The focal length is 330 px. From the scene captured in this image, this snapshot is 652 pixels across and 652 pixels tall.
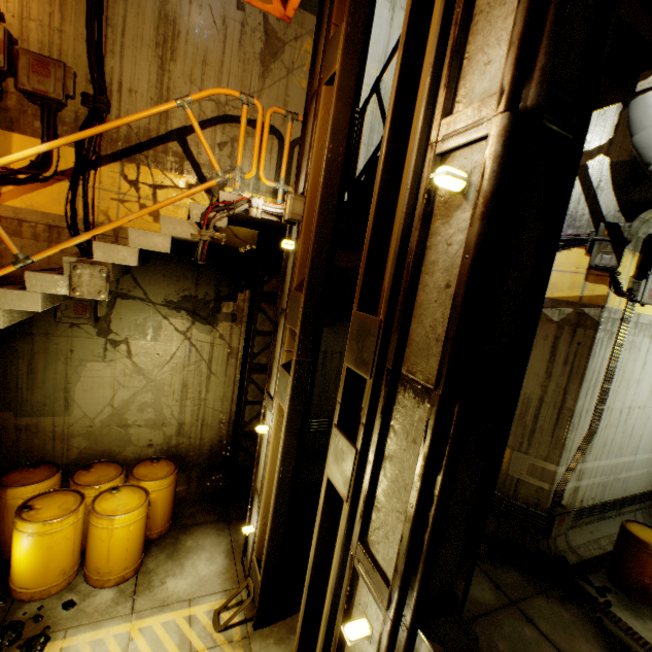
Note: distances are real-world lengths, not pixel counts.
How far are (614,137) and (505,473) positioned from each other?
22.7ft

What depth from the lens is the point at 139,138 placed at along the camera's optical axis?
5.73 m

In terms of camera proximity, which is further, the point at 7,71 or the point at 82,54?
the point at 82,54

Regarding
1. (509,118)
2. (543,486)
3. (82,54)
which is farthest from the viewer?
(543,486)

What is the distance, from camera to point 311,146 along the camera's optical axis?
427cm

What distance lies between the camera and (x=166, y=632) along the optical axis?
4.46 metres

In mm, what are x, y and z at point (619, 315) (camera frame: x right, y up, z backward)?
(5767, 202, -6487)

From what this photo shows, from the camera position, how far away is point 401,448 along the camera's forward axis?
7.31 ft

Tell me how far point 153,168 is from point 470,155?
5873 mm

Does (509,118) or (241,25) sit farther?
(241,25)

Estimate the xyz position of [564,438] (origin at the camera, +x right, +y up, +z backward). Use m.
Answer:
(4.81, -2.26, -6.63)

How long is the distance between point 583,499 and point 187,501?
8687 millimetres

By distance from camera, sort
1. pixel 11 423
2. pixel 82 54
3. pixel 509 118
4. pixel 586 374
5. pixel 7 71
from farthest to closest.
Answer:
1. pixel 586 374
2. pixel 11 423
3. pixel 82 54
4. pixel 7 71
5. pixel 509 118

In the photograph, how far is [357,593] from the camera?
2.54 metres

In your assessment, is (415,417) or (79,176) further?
(79,176)

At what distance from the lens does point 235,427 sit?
7.39 metres

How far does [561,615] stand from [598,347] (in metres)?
4.81

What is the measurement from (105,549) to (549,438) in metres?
8.10

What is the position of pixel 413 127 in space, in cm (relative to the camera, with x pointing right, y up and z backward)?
(68, 154, -257)

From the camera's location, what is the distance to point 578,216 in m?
6.38

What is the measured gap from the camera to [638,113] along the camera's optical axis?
504 cm

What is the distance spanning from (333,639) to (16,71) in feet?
27.0

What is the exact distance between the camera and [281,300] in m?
5.03
